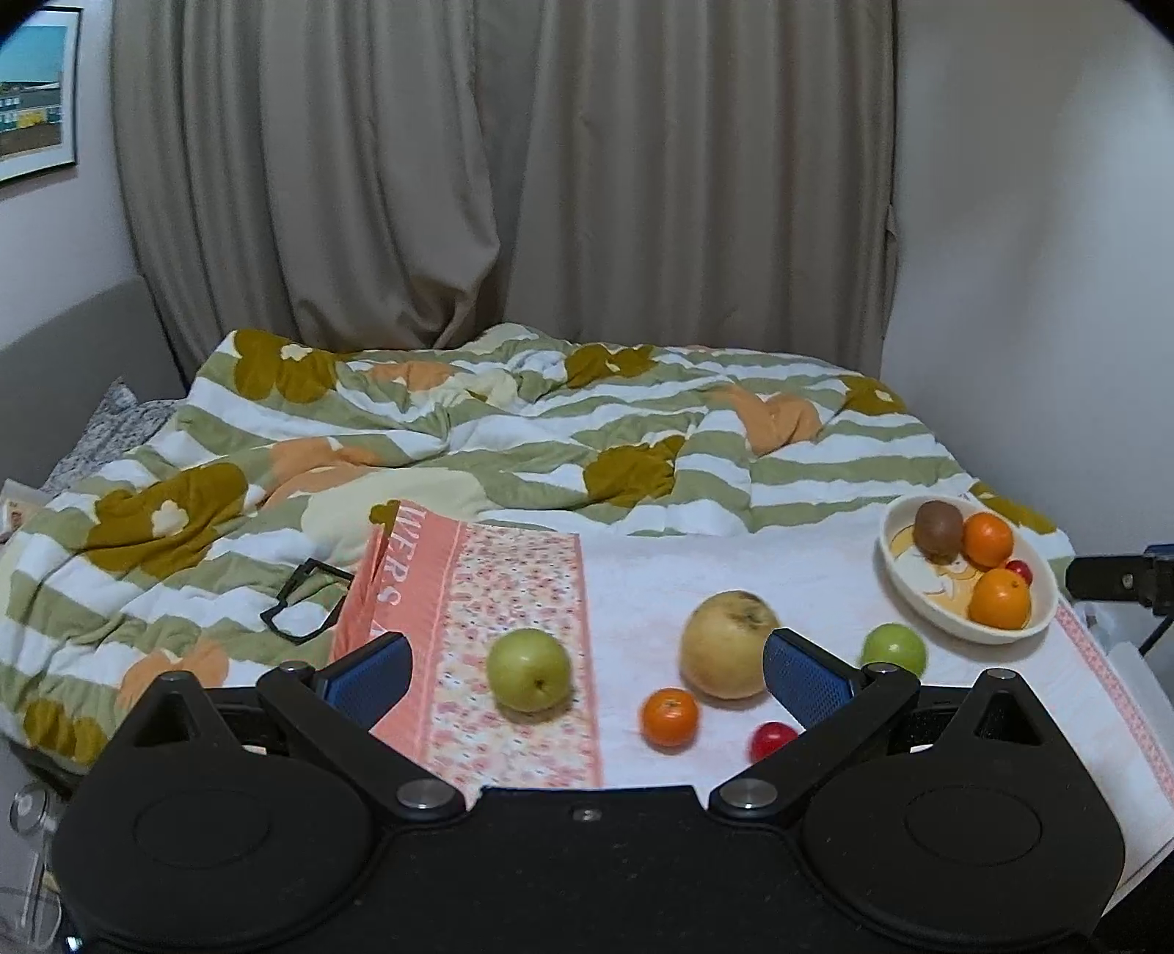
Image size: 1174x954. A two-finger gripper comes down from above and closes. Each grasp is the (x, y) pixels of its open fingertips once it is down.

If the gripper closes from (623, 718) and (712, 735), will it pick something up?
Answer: Yes

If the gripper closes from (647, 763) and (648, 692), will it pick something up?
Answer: Yes

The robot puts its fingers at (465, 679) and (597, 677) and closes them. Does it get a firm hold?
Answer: Yes

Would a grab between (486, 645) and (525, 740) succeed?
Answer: Yes

